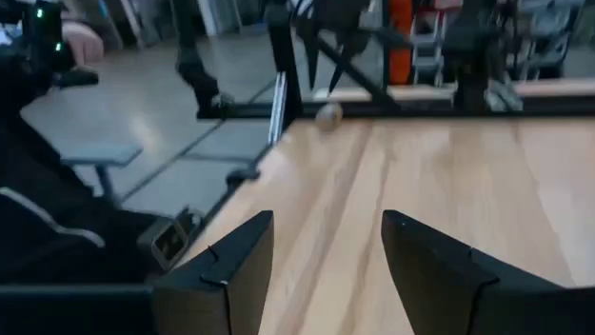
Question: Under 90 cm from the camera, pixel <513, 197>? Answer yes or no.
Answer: yes

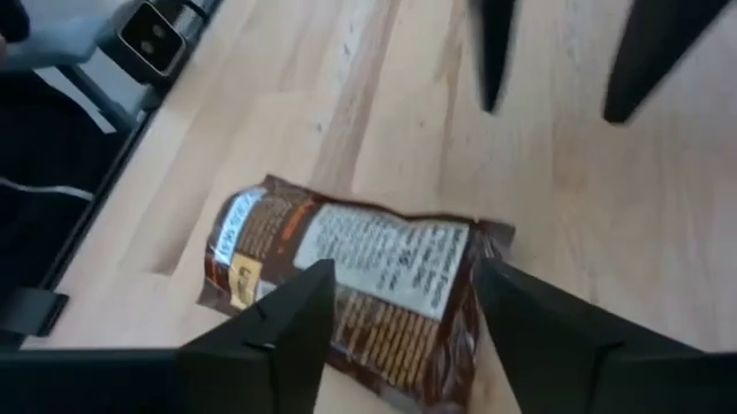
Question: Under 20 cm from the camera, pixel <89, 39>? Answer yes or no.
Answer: no

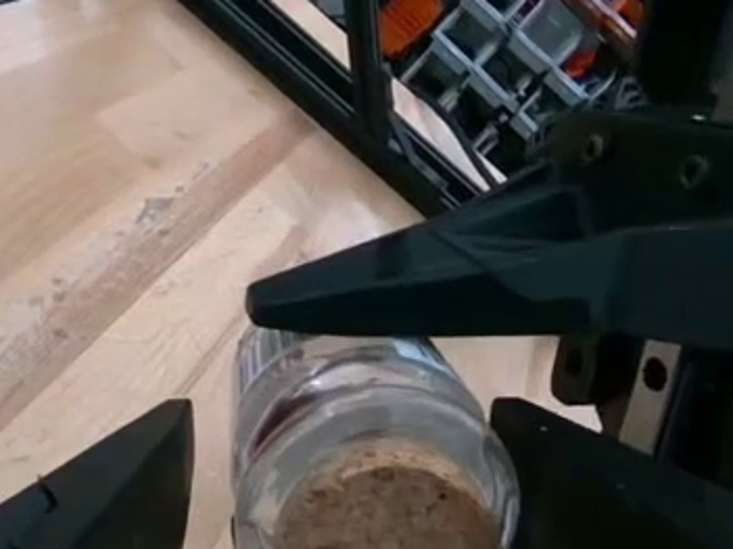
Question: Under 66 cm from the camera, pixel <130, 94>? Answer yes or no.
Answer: yes

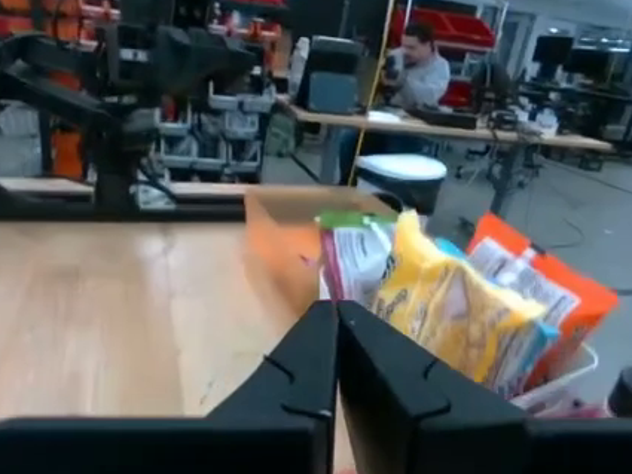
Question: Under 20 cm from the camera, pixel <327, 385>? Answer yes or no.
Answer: yes

